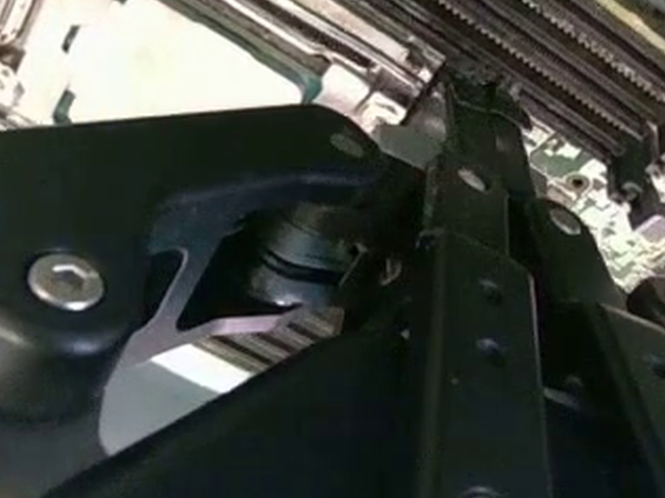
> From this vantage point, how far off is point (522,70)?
It's 156 millimetres away.
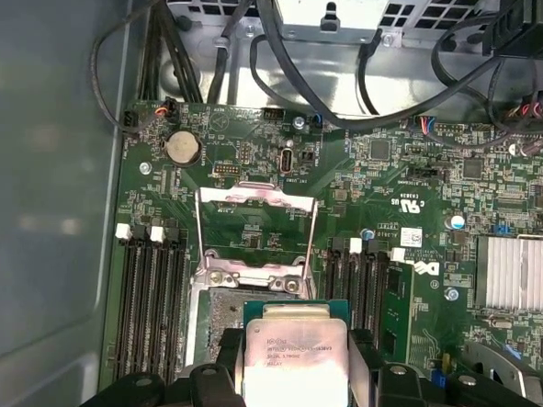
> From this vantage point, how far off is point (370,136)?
It's 228 millimetres away.
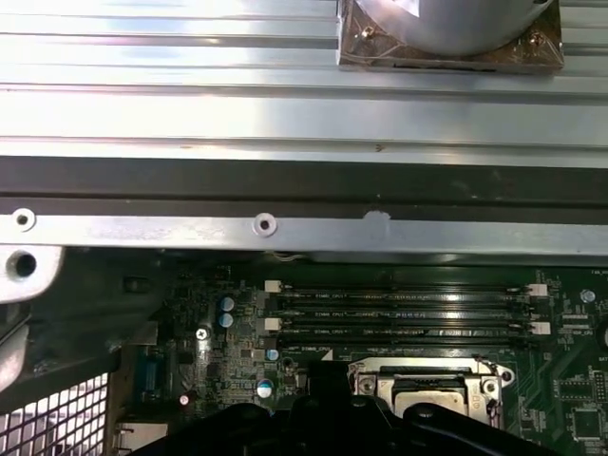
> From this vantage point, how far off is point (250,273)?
It's 224 millimetres away.
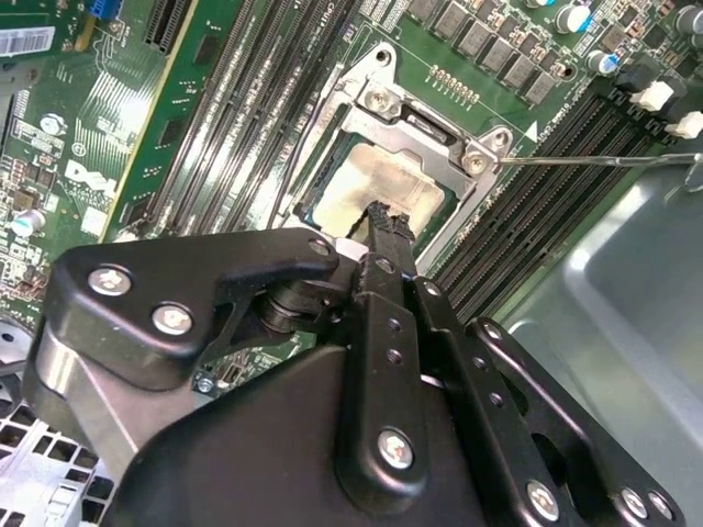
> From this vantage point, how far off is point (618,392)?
It's 153 millimetres away.
